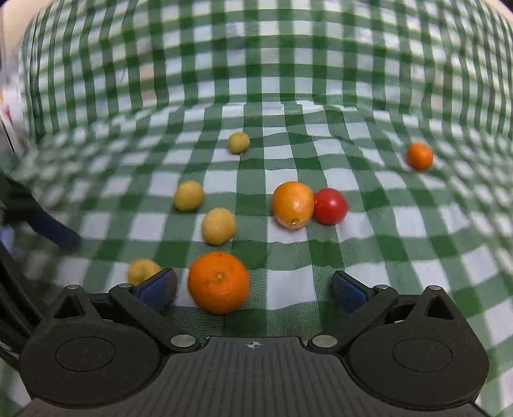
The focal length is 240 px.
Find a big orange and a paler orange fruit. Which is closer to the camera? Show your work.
Big orange: pixel (218, 283), depth ≈ 12.7 cm
Paler orange fruit: pixel (293, 204), depth ≈ 18.1 cm
Compare the depths: 12.7 < 18.1
Answer: big orange
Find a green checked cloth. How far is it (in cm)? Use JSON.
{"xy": [289, 250], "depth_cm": 17.3}
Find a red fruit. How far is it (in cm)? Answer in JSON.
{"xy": [330, 205], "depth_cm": 18.4}
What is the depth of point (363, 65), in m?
0.351
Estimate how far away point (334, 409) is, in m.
0.033
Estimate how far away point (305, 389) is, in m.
0.040
